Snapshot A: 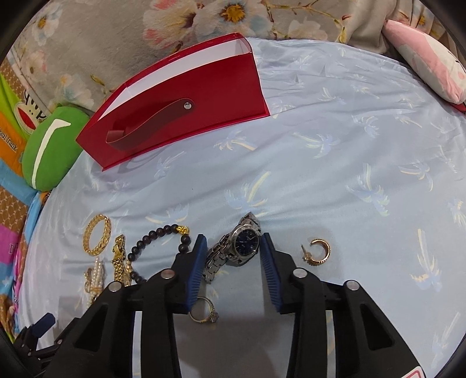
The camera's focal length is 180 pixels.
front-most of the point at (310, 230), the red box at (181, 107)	point at (310, 230)
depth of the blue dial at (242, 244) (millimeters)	117
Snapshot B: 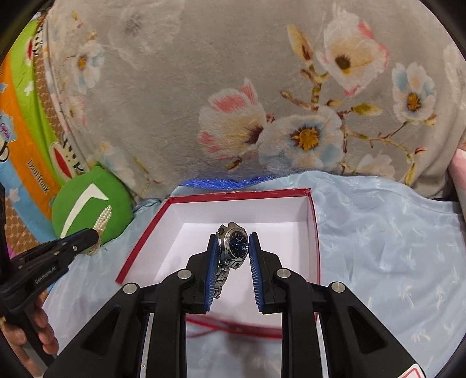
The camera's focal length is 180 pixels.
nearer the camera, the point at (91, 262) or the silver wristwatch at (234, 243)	silver wristwatch at (234, 243)
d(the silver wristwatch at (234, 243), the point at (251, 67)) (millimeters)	324
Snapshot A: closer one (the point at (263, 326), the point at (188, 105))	point at (263, 326)
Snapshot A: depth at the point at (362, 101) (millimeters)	196
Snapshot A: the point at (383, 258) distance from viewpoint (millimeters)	89
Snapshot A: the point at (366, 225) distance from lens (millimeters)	108
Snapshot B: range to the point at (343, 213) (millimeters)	332
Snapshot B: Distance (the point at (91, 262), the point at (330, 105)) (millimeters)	779
